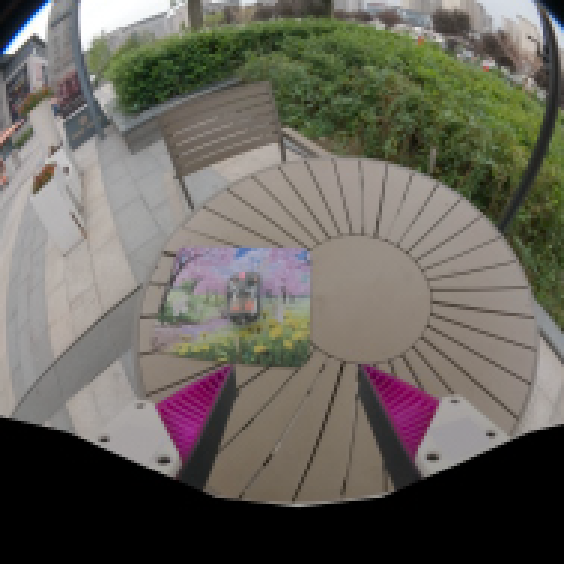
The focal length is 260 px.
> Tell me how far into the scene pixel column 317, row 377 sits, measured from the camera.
0.366 meters
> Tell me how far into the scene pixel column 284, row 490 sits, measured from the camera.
0.275 meters
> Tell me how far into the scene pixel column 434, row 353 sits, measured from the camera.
0.360 meters
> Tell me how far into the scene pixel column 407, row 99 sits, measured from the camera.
1.427 meters
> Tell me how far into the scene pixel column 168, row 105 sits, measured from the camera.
2.227 meters
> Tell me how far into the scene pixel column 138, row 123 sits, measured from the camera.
2.084 meters
